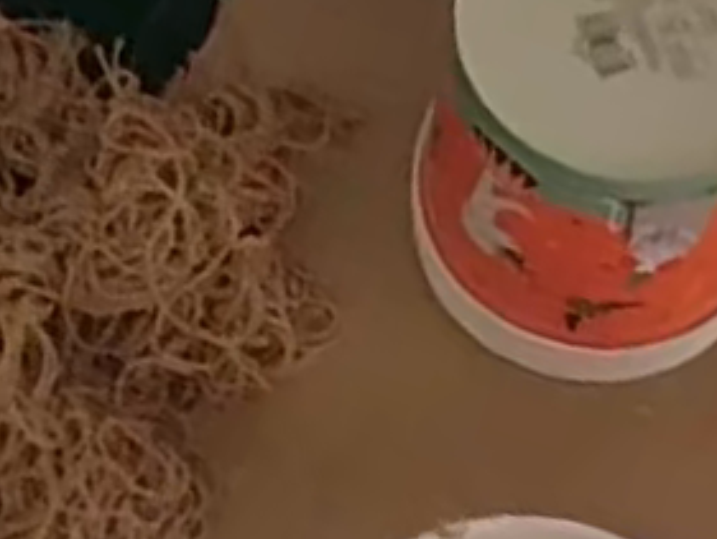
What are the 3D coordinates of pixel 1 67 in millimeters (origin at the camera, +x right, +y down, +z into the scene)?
(-166, -94, 693)

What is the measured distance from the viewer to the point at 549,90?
0.508 m

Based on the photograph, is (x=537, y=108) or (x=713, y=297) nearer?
(x=537, y=108)

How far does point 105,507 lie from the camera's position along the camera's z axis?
57.4 cm

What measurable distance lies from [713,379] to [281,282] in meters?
0.212

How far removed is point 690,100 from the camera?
19.84 inches

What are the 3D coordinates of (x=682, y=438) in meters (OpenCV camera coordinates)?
(0.156, 0.081, 0.689)

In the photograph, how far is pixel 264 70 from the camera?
0.689 m

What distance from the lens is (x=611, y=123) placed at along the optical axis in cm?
50.3

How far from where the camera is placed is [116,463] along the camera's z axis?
1.883 feet

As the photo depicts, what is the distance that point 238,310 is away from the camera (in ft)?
2.020

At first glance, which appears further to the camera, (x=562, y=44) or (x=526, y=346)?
(x=526, y=346)

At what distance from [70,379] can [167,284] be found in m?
0.054

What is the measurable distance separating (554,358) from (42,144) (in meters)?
0.246

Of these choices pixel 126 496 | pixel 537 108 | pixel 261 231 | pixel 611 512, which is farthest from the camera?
pixel 611 512

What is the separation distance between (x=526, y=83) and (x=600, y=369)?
0.168 metres

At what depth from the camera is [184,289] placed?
607 millimetres

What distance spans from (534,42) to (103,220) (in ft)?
0.649

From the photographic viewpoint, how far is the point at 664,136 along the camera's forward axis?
499 millimetres

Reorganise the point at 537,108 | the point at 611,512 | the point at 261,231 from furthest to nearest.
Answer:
the point at 611,512 → the point at 261,231 → the point at 537,108

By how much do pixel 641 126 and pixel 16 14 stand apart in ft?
1.155

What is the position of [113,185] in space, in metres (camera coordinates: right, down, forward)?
(-0.100, -0.034, 0.604)

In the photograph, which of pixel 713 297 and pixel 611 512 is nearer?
pixel 713 297
